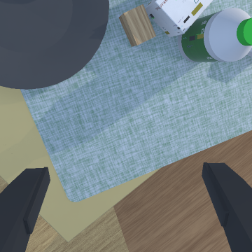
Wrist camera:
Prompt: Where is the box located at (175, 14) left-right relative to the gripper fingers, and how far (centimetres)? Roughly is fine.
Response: 7 cm to the right

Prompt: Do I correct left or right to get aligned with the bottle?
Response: right

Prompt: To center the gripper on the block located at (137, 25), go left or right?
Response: right

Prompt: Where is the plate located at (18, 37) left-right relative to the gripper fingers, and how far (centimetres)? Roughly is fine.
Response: 14 cm to the left

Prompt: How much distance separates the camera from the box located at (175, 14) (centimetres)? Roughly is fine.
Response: 38 cm

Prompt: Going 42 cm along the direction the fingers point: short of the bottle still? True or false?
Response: false

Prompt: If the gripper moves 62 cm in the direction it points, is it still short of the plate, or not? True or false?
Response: false

